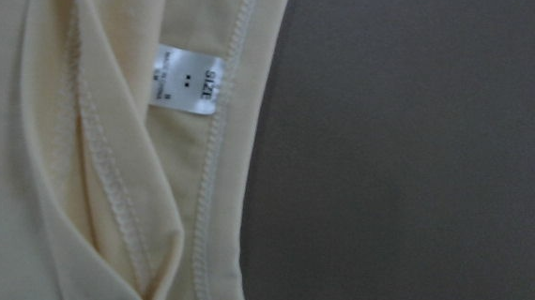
[request] How wide is the small white neck label located at (188, 76), for grasping purposes, in m? Leave out the unit.
[reply] 0.023
[request] i need the depth for the small white neck label located at (188, 76)
Give it in m. Leave out the unit.
[reply] 0.147
